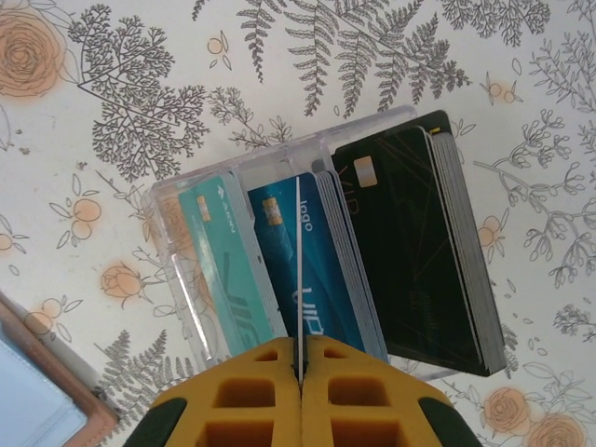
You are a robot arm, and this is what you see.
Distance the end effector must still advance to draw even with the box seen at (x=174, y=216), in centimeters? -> 9.7
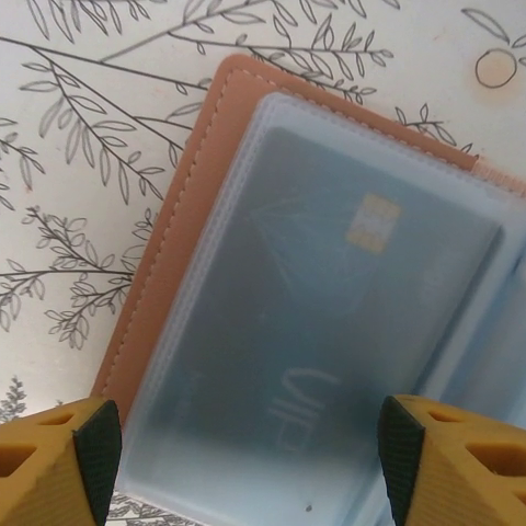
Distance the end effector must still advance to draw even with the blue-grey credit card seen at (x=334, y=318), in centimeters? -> 1.0
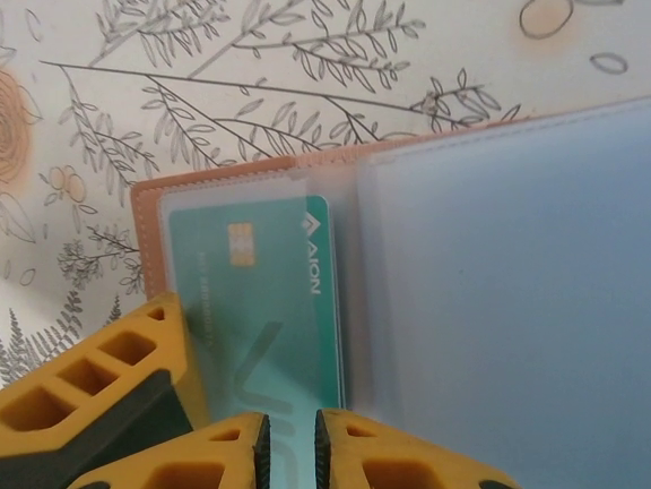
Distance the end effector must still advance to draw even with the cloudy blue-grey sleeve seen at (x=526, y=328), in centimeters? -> 0.6
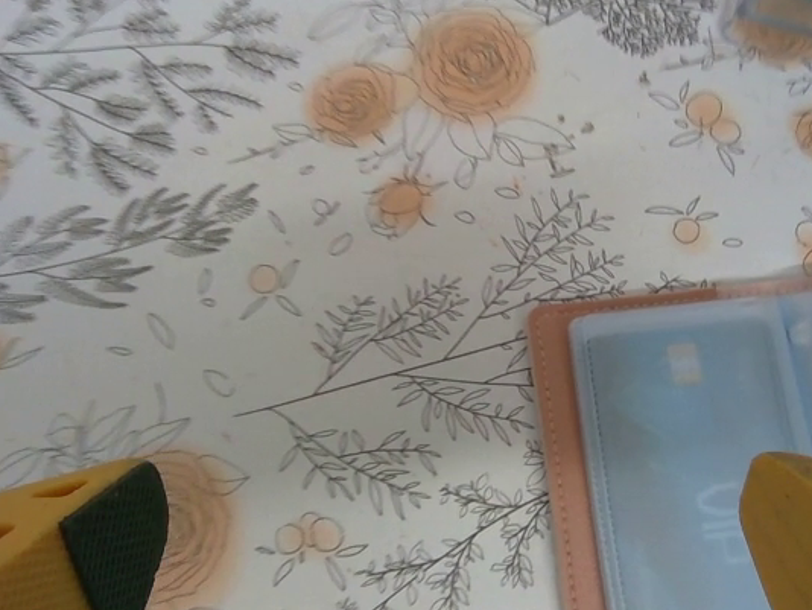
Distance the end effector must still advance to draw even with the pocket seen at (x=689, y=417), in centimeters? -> 6.3
